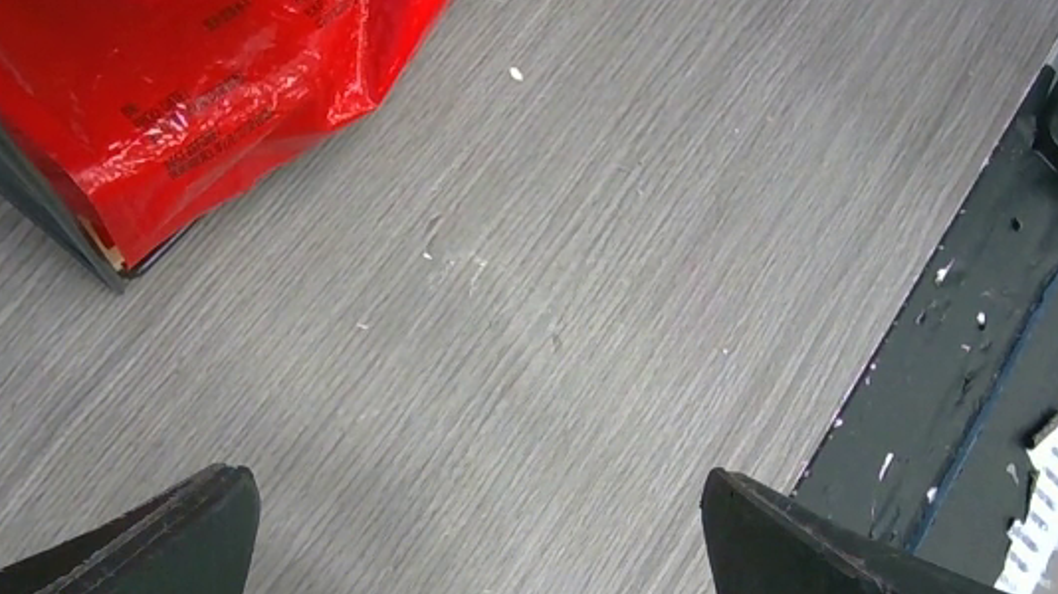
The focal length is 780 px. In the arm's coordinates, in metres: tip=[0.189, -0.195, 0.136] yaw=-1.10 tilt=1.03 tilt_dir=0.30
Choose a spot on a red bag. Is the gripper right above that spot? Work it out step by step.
Red bag: at (173, 52)
Going straight down, the gripper lands at: (384, 485)
Error right in the picture ≈ -0.064 m
Error up in the picture ≈ 0.106 m
Picture right, in the arm's axes = (cos(yaw), sin(yaw)) = (cos(-1.10), sin(-1.10)) = (0.454, -0.891)
Picture up, in the arm's axes = (-sin(yaw), cos(yaw)) = (0.891, 0.454)
Move = error right * picture right + error up * picture up = -0.064 * (0.454, -0.891) + 0.106 * (0.891, 0.454) = (0.065, 0.105) m
New position = tip + move = (0.189, -0.195) + (0.065, 0.105) = (0.254, -0.090) m
Length of the move = sqrt(0.065^2 + 0.105^2) = 0.123 m
Lined up (within 0.02 m)? 0.123 >= 0.02, so no
